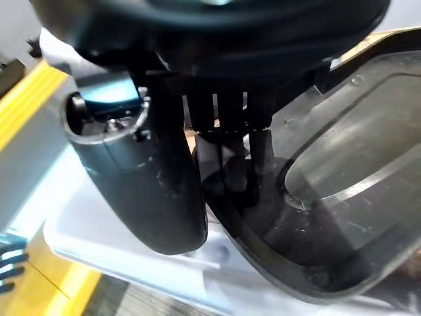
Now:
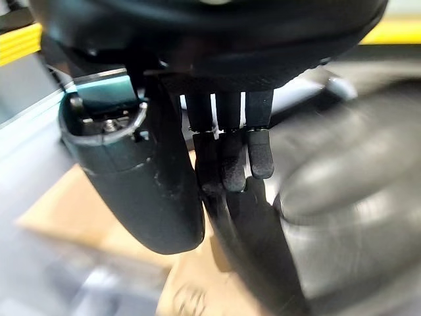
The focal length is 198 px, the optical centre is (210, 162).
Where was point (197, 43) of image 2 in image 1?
on the gripper
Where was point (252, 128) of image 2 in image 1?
moved
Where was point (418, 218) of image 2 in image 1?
out of view
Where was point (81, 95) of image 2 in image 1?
on the gripper
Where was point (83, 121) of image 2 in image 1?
on the gripper
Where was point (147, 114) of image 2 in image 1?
on the gripper
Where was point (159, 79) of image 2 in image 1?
on the gripper
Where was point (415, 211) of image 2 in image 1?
out of view
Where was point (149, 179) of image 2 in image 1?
on the gripper
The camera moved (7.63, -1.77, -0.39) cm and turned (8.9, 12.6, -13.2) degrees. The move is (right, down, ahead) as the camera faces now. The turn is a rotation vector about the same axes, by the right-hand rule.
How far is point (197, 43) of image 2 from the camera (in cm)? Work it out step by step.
In image 1: it moves with the camera, so can't triangulate
Estimated depth: about 4.7 cm
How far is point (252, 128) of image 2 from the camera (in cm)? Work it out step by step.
In image 1: it moved, so can't triangulate
Estimated depth: about 12.2 cm
